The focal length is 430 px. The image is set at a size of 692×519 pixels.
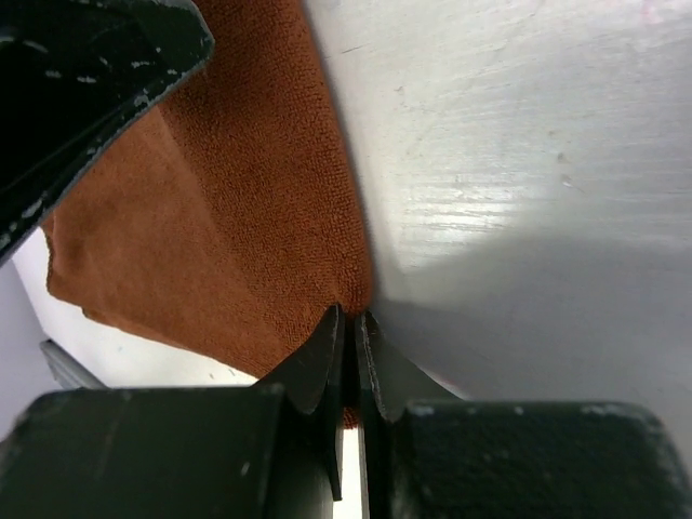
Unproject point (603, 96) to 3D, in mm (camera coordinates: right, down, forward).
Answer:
(50, -34, 84)

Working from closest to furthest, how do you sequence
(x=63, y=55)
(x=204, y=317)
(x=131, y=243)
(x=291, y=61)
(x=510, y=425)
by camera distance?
1. (x=510, y=425)
2. (x=63, y=55)
3. (x=291, y=61)
4. (x=204, y=317)
5. (x=131, y=243)

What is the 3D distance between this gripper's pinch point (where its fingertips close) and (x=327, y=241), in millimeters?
28

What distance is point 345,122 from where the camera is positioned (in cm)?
12.9

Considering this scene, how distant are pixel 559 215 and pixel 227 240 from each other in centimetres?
12.6

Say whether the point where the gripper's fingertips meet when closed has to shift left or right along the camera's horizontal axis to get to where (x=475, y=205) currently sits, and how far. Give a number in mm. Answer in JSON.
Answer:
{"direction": "right", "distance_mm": 33}

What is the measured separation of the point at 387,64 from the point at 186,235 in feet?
0.43

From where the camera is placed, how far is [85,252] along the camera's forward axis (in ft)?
0.96

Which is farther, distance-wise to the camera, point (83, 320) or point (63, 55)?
point (83, 320)

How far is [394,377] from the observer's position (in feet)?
0.28

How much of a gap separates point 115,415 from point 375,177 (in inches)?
4.18

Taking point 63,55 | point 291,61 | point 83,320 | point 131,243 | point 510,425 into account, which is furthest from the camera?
point 83,320

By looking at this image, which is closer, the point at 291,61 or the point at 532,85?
the point at 532,85

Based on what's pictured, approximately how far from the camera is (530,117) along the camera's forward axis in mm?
94

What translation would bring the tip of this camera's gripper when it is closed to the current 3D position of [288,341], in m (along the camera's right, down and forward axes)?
(-0.026, 0.012, 0.023)

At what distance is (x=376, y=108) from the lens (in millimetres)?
120

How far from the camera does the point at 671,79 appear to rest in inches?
2.99

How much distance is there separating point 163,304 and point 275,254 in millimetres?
111

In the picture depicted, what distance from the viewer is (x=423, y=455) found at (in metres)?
0.03

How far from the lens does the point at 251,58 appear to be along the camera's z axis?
0.14m

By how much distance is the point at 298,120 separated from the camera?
0.451ft

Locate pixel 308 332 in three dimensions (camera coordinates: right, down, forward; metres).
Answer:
(-0.018, 0.025, 0.163)

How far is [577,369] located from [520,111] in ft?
0.21

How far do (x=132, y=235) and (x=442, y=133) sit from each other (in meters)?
0.20

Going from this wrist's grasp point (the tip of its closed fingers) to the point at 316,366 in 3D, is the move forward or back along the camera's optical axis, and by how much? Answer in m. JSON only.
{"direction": "back", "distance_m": 0.058}

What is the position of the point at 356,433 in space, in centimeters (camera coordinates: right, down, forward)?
(0.1, 7.0, 17.7)

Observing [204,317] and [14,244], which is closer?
[14,244]
